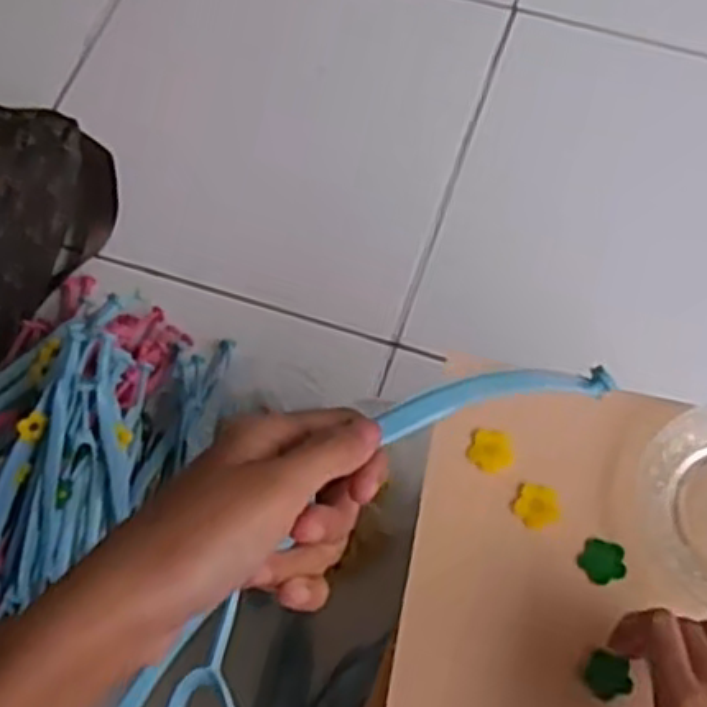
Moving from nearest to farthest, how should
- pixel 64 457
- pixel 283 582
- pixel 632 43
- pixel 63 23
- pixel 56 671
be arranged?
1. pixel 56 671
2. pixel 283 582
3. pixel 64 457
4. pixel 632 43
5. pixel 63 23

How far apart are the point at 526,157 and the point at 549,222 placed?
0.07m

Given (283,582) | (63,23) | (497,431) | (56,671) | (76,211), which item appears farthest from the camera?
(63,23)

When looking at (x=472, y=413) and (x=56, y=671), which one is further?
(x=472, y=413)

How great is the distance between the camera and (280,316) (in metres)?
0.85

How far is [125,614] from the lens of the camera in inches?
11.76

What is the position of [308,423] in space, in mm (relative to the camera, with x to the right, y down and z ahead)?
(-16, 24, 353)

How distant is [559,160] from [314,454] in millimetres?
695

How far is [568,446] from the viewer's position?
21.94 inches

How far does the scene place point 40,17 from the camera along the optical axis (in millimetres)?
1322

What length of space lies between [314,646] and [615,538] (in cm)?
28.2

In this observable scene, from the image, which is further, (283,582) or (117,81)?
(117,81)

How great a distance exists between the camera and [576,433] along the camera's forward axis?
560mm

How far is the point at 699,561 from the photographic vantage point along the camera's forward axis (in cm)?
52.3

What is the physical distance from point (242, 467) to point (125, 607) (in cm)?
5.8

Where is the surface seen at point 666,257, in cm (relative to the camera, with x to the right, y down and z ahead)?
(29.5, -9.1, 94.2)

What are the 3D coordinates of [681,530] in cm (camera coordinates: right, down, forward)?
(17.1, 9.2, 53.1)

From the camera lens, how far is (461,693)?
51.1cm

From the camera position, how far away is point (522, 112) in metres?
0.95

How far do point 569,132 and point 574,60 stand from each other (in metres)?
0.07

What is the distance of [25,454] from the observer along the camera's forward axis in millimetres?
706

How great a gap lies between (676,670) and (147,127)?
2.405ft
